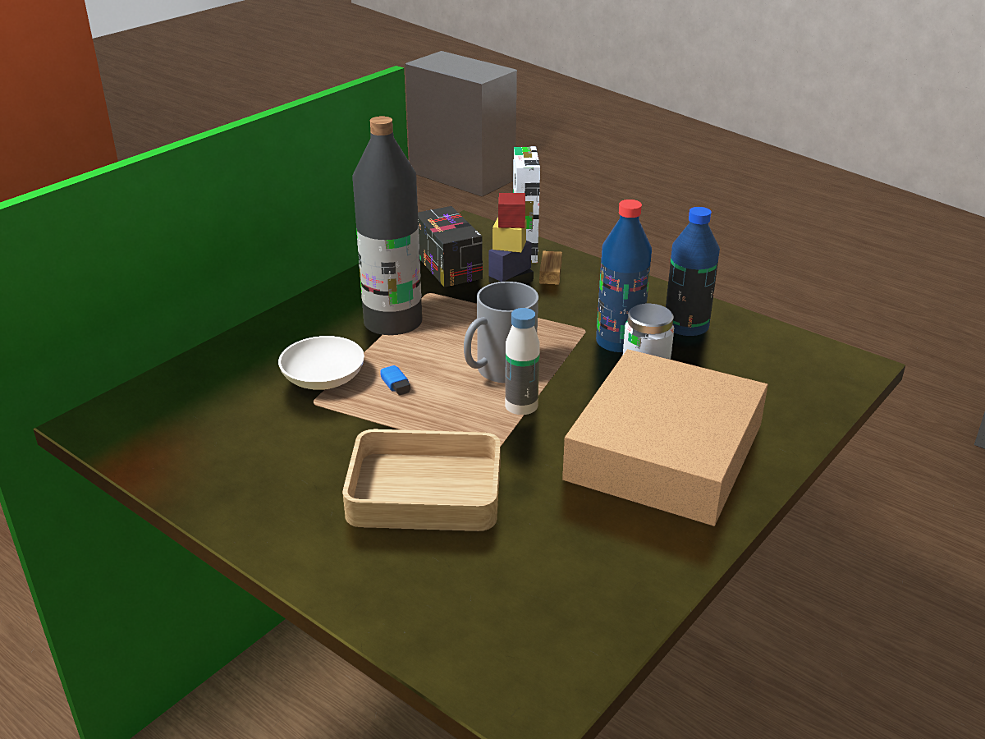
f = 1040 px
Comparing the mug at (497, 325) with the block at (509, 263), the nearer to the camera is the mug.
The distance from the spot at pixel (176, 161) to the block at (509, 263) is 0.52 meters.
From the box at (450, 246) to the mug at (497, 325) it is 0.28 meters.
The depth of the box at (450, 246) is 1.62 meters.
The distance between the lens and the bottle at (622, 275) is 1.42 meters.
From the lens, the spot at pixel (423, 459) is about 1.28 meters away.
From where the picture was taken, the spot at pixel (176, 161) is about 1.54 meters away.
The camera sees the spot at pixel (607, 314) at a depth of 1.47 meters.
